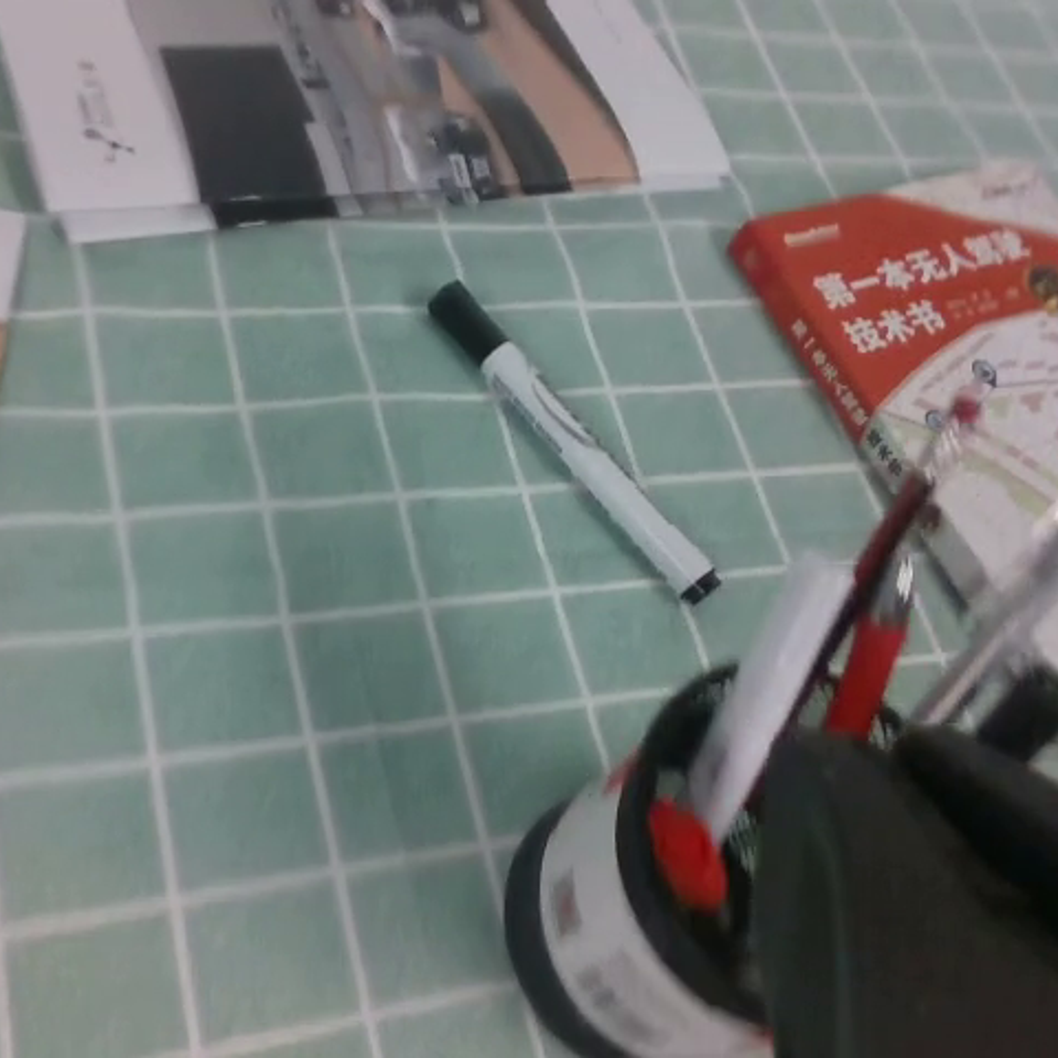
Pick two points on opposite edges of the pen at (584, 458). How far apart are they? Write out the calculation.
Real size ≈ 14.8 cm
Opposite edges: (437, 294), (706, 594)
Size in the image = √((706 - 437)² + (594 - 294)²) = 403 px
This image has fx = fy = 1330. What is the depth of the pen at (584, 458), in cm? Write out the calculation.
Distance = focal length × real size / size in the image = 1330 × 14.8 / 403 = 48.8 cm
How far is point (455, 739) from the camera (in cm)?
42.2
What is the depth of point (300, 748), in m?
0.408
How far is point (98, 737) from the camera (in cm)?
39.2
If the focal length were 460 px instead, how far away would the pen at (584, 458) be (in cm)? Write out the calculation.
Distance = focal length × real size / size in the image = 460 × 14.8 / 403 = 16.9 cm
